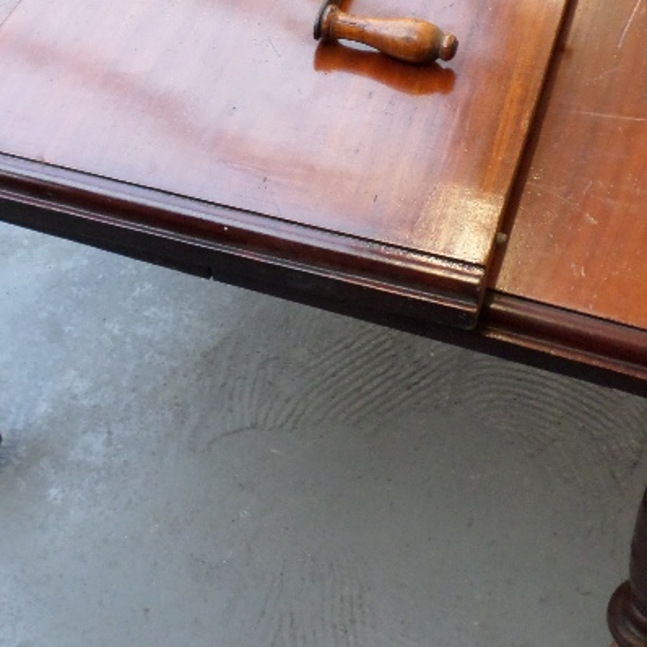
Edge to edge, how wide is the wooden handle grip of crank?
Roughly 0.03 m
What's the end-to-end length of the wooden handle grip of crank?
Roughly 0.11 m
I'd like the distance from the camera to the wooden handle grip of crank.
Roughly 1.28 m
